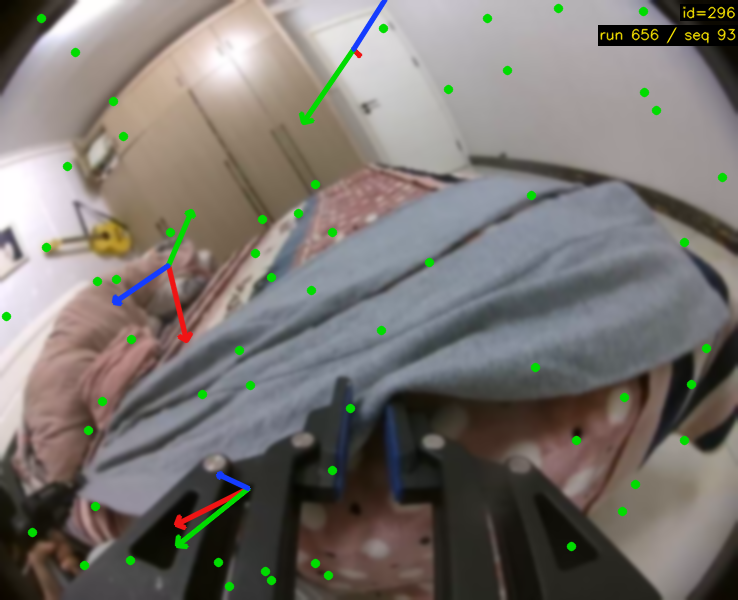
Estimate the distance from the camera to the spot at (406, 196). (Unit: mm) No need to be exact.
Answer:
466
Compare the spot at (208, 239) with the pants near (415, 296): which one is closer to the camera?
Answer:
pants near (415, 296)
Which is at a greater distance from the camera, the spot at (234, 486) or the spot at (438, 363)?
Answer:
spot at (438, 363)
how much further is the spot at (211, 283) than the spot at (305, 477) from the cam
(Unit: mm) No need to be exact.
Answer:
985
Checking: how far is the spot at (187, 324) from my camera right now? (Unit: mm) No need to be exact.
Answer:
715
